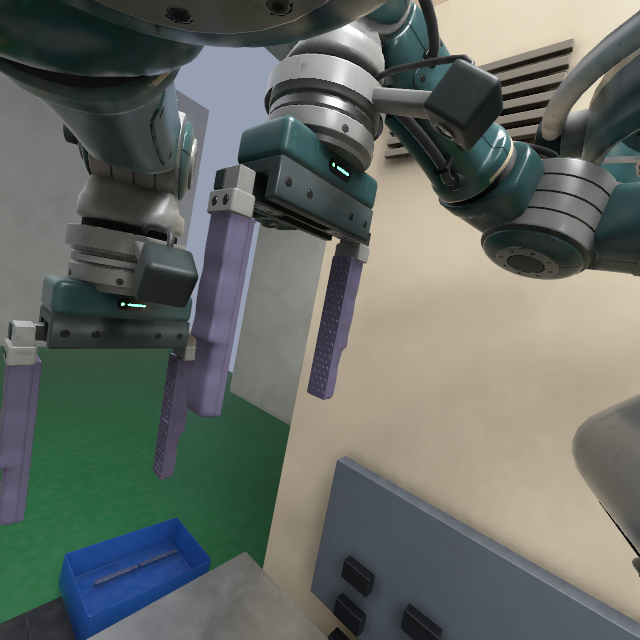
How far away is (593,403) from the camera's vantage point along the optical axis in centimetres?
46.4

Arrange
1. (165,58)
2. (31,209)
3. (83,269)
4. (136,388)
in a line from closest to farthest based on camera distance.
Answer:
(165,58) → (83,269) → (136,388) → (31,209)

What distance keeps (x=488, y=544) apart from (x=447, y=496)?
8.5 centimetres

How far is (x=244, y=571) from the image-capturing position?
605mm

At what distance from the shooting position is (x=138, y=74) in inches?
3.34

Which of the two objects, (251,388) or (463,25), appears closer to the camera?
(463,25)

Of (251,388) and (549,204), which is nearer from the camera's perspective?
(549,204)

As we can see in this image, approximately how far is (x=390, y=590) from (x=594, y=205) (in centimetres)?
68.2

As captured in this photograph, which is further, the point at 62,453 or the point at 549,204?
the point at 62,453

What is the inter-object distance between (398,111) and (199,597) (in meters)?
0.711

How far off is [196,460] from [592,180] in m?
2.793

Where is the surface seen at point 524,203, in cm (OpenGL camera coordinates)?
(15.3, 8.7, -24.8)

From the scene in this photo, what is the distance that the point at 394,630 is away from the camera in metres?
0.590

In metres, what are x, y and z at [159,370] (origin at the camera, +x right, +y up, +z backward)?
(-2.205, -0.694, -4.547)

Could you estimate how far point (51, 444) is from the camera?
2352 mm

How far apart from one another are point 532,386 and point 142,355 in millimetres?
5574

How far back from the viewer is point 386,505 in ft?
2.032

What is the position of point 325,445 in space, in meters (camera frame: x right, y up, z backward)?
(0.013, -0.288, -0.759)

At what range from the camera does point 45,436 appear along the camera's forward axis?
2.437m

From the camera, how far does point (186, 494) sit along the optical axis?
6.894 feet

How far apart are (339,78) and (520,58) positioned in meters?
0.592

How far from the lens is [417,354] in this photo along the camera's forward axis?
0.635 metres

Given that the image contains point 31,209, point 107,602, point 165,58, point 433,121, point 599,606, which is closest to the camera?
point 165,58
